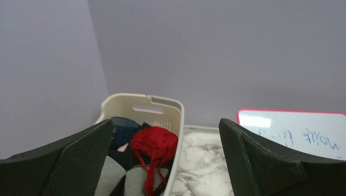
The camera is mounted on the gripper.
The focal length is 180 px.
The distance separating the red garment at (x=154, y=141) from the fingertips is 39 cm.
